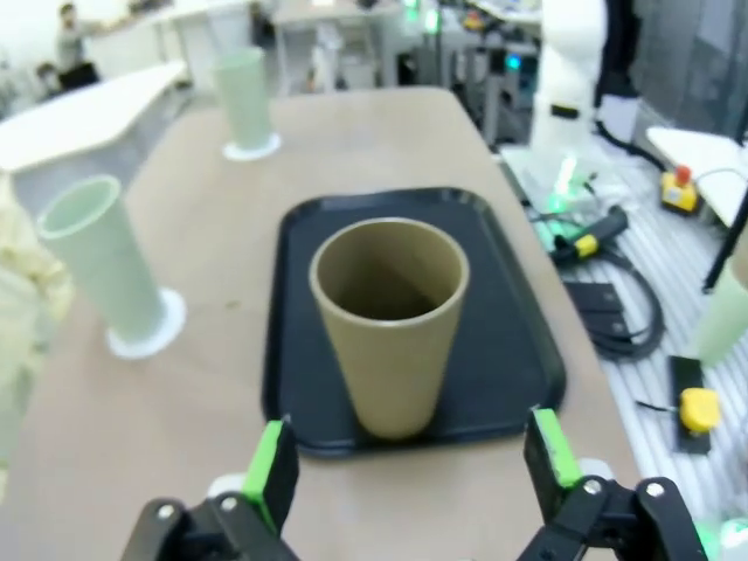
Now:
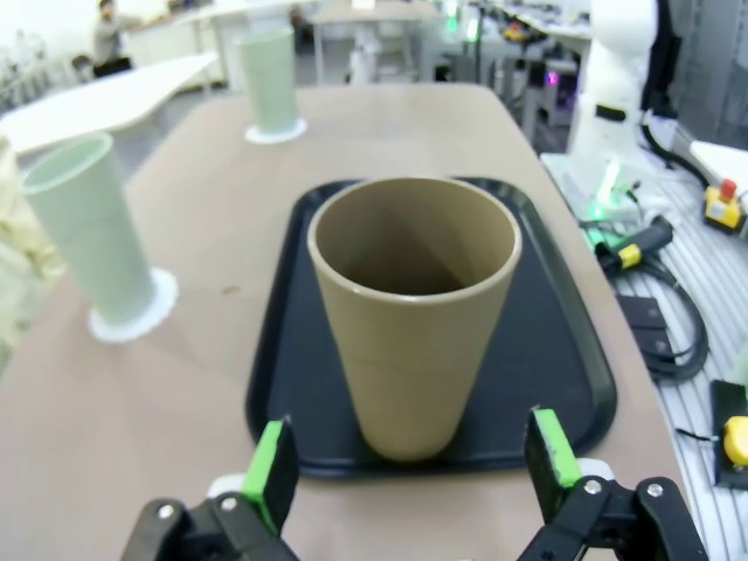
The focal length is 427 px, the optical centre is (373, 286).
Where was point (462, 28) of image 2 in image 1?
[421, 19]
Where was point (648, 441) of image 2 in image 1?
[595, 413]
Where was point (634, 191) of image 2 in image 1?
[590, 182]
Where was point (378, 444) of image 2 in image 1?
[372, 427]
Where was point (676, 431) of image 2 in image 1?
[635, 403]
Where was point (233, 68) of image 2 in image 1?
[198, 70]
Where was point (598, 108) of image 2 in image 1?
[553, 107]
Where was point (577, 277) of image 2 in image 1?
[532, 274]
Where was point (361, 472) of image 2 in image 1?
[361, 450]
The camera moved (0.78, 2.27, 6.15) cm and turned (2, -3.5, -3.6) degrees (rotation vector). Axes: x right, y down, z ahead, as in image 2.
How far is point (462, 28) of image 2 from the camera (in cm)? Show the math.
Match in image 1: (421, 19)
Lens distortion: too large to triangulate
Depth ≈ 192.8 cm
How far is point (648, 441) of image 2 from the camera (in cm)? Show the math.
Match in image 1: (595, 413)
Lens distortion: too large to triangulate
Depth ≈ 24.8 cm
